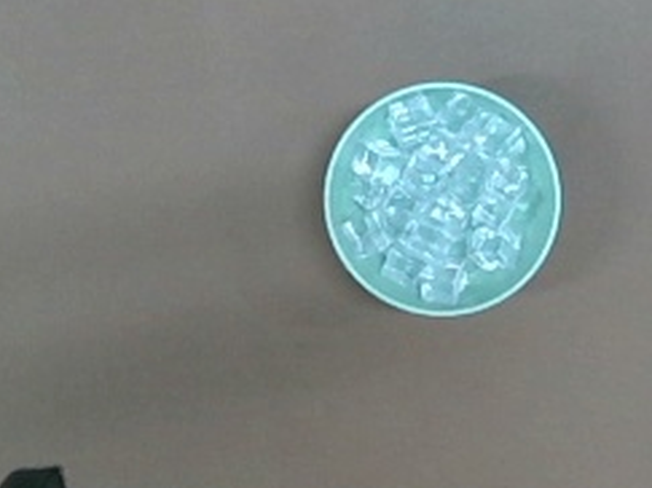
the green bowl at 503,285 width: 13.3 centimetres
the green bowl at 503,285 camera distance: 59.2 centimetres
